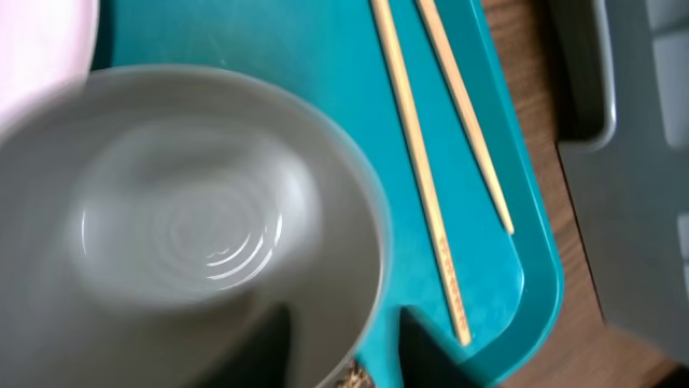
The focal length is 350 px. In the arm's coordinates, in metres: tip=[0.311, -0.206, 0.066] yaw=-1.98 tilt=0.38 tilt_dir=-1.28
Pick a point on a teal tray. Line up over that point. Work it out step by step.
Teal tray: pixel (303, 43)
Going straight down, the gripper lands at: (304, 247)
Gap right in the image ≈ 0.004 m
Gap up in the image ≈ 0.084 m
Image right, in the arm's axes = (cos(yaw), sin(yaw)) = (cos(-1.98), sin(-1.98)) = (-0.398, -0.917)
Image up, in the arm's axes = (-sin(yaw), cos(yaw)) = (0.917, -0.398)
Move = gap right * image right + gap up * image up = 0.004 * (-0.398, -0.917) + 0.084 * (0.917, -0.398) = (0.075, -0.037) m
Goal = tip + move = (0.311, -0.206) + (0.075, -0.037) = (0.386, -0.243) m
Distance to move = sqrt(0.075^2 + (-0.037)^2) = 0.084 m
Already lined up (within 0.02 m)? 0.084 >= 0.02, so no
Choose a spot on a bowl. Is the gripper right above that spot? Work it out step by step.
Bowl: pixel (195, 206)
Going straight down, the gripper lands at: (304, 247)
Gap right in the image ≈ -0.041 m
Gap up in the image ≈ 0.019 m
Image right, in the arm's axes = (cos(yaw), sin(yaw)) = (cos(-1.98), sin(-1.98)) = (-0.398, -0.917)
Image up, in the arm's axes = (-sin(yaw), cos(yaw)) = (0.917, -0.398)
Move = gap right * image right + gap up * image up = -0.041 * (-0.398, -0.917) + 0.019 * (0.917, -0.398) = (0.034, 0.030) m
Goal = tip + move = (0.311, -0.206) + (0.034, 0.030) = (0.345, -0.176) m
Distance to move = sqrt(0.034^2 + 0.030^2) = 0.045 m
Lined up (within 0.02 m)? 0.045 >= 0.02, so no
